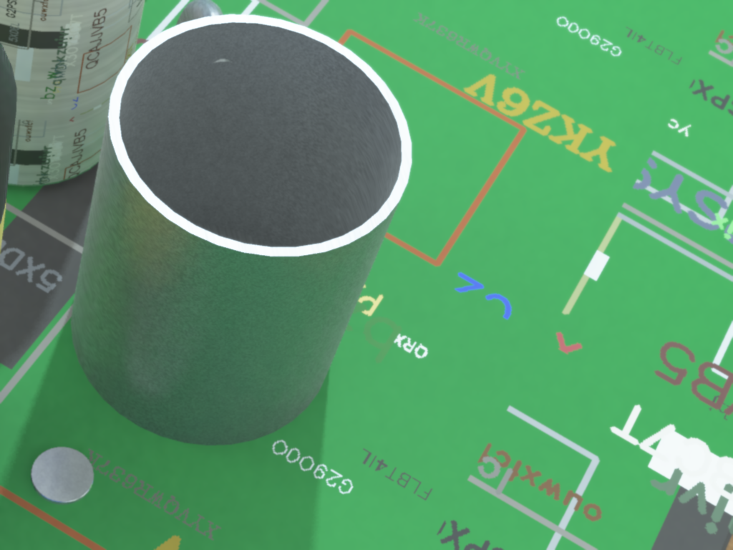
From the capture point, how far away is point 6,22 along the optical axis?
546 mm

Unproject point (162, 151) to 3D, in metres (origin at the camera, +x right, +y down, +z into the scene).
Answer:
(-0.068, -0.041, 0.579)

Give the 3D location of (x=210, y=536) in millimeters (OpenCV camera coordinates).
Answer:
(-51, 85, 559)

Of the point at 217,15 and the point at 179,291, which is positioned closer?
the point at 179,291

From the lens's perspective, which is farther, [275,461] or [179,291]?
[275,461]

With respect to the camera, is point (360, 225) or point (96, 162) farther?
point (96, 162)

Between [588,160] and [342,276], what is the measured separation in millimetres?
206

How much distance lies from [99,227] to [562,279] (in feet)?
0.660

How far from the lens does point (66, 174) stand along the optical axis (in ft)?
2.026

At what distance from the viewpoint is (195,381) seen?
21.46 inches

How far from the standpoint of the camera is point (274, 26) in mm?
540

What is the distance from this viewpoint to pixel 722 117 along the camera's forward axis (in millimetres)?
724

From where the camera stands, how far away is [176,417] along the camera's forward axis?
0.564 m

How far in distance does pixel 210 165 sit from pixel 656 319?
18.2 centimetres

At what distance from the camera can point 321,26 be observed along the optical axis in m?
0.699

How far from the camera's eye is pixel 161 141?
573 mm

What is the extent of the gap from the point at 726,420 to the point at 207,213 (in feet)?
0.670
